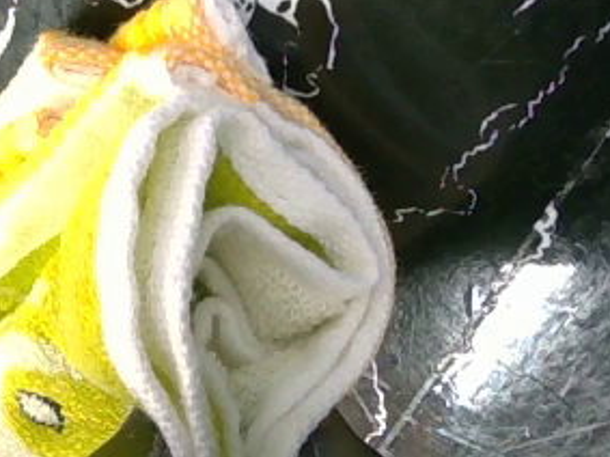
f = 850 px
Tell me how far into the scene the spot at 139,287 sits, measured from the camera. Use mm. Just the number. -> 104
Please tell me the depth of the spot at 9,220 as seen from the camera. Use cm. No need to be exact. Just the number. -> 15
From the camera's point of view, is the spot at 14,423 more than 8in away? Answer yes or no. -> No
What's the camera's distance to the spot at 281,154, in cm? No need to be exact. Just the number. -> 11
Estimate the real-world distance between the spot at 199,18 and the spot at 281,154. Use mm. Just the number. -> 23
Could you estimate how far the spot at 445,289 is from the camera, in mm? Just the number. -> 137
